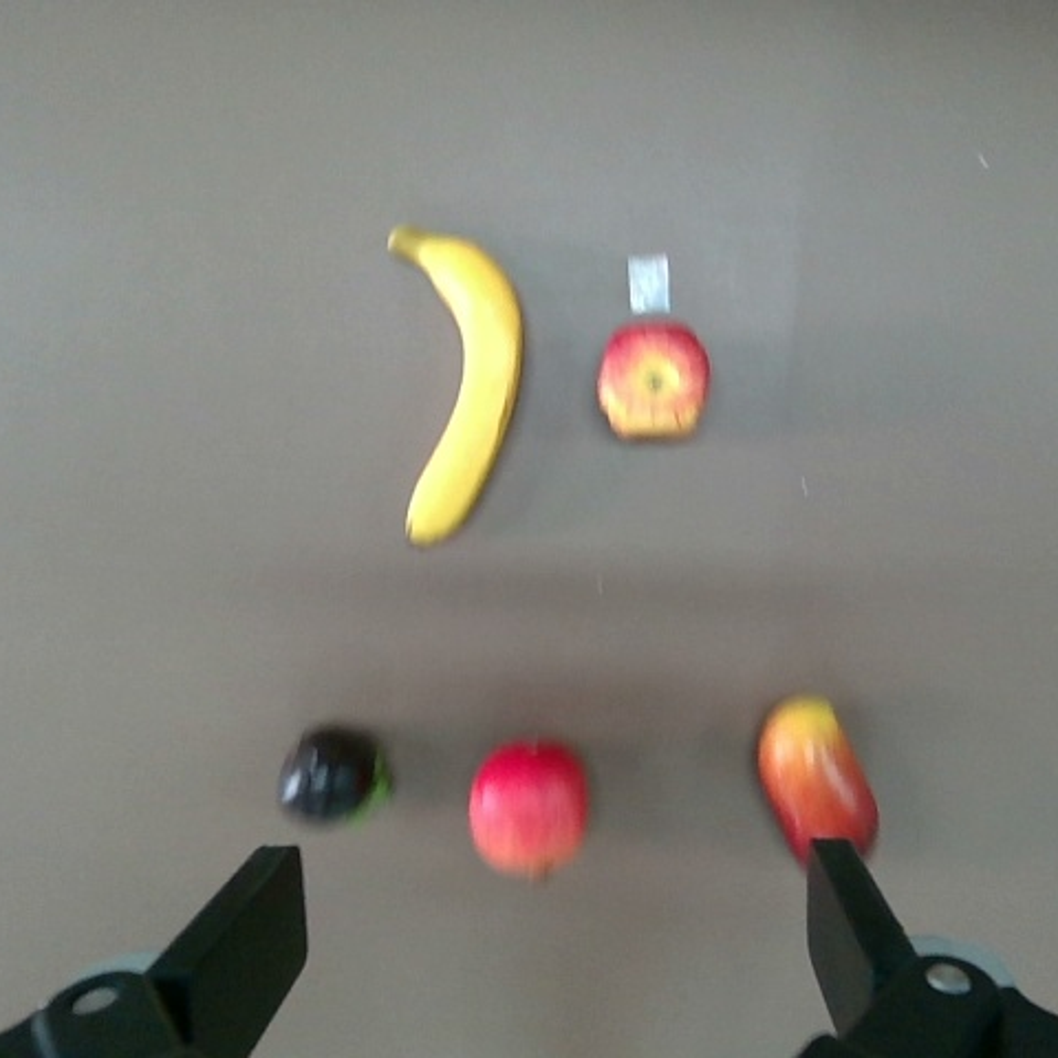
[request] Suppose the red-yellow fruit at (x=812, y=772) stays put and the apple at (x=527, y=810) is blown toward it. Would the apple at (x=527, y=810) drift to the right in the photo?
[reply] yes
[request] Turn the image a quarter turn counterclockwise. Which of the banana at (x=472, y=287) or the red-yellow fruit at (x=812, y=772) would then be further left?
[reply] the banana
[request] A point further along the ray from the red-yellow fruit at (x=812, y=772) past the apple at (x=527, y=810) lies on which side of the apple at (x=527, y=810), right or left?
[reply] left
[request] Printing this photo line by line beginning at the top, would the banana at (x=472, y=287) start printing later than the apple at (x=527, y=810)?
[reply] no
